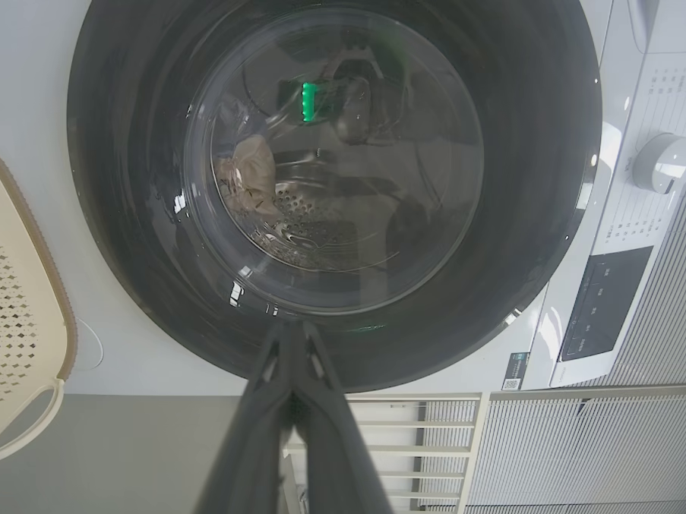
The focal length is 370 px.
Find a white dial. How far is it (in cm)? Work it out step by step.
Location: (665, 162)
Opposite edges: (656, 192), (675, 135)
Apparent span = √((675 − 656)² + (192 − 135)²) = 60 px
Actual span ≈ 5.2 cm
Depth = focal length × actual span ÷ apparent span = 370 × 5.2 ÷ 60 = 32.1 cm
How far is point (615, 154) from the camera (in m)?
0.329
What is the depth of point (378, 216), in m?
0.381
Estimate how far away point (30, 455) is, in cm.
50.5
